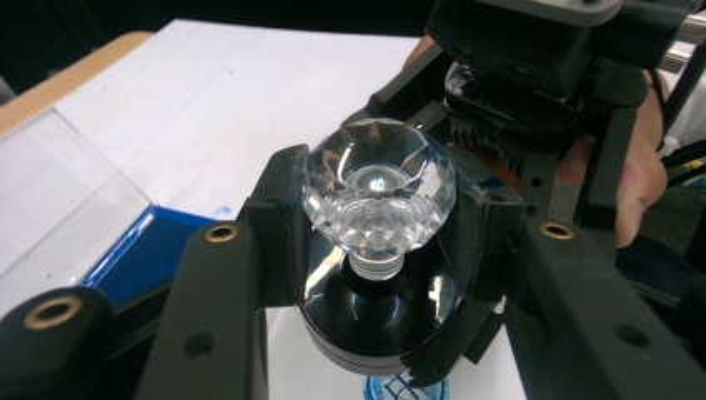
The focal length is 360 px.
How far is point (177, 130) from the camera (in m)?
0.353
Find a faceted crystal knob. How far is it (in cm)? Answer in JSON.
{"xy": [378, 179], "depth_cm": 8.1}
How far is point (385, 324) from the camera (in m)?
0.099
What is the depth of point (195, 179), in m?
0.303
